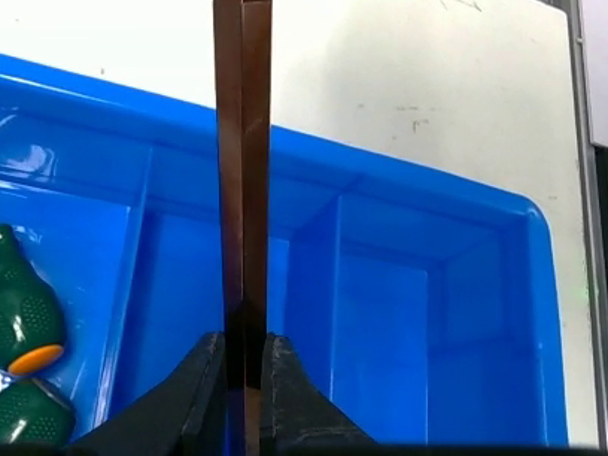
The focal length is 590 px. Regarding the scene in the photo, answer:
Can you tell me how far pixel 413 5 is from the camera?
41.3 cm

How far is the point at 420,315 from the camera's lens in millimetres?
317

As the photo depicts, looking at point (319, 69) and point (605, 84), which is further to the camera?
point (605, 84)

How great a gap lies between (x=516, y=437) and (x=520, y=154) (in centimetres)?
21.7

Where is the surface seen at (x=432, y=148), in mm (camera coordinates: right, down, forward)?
(79, -48, 372)

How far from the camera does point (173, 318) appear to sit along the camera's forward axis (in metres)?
0.27

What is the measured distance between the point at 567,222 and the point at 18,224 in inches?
12.95

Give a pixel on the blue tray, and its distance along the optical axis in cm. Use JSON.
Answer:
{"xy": [428, 195], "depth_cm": 25.3}

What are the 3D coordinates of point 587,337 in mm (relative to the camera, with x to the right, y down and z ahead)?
(174, 68, 364)

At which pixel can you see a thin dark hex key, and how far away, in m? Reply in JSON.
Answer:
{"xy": [243, 143], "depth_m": 0.110}

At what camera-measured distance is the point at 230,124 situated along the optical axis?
11.0cm

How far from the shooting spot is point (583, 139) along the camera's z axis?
0.43 metres

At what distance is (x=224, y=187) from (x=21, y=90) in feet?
0.40

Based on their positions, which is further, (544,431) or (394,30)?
(394,30)

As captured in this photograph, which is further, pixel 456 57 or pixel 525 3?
pixel 525 3

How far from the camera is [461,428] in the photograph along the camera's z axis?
27.1 centimetres

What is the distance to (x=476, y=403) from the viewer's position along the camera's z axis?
0.27m

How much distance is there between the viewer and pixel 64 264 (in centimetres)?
25.6

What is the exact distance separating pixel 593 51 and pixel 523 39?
0.06 metres
